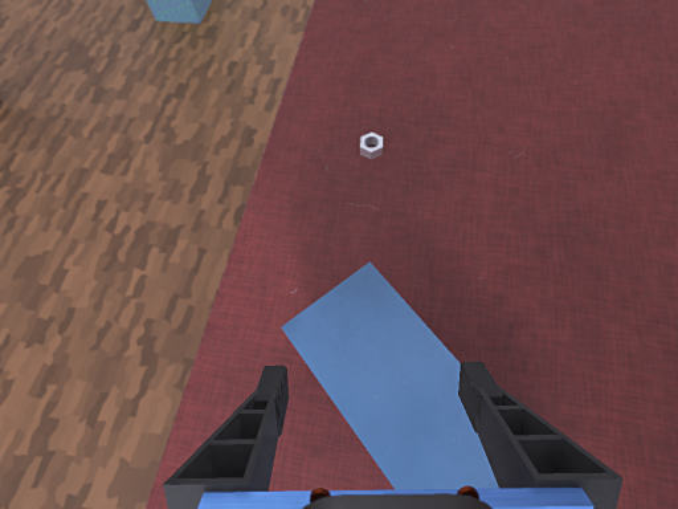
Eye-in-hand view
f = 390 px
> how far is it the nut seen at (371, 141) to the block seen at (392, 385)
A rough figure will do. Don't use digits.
Twenty-four centimetres.
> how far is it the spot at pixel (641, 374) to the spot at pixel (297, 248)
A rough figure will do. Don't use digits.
Twenty-five centimetres.
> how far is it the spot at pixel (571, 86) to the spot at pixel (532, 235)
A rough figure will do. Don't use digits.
Seventeen centimetres.
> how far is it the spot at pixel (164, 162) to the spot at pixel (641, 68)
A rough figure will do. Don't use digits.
One hundred twenty-six centimetres.
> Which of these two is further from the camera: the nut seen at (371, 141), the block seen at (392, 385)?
The nut.
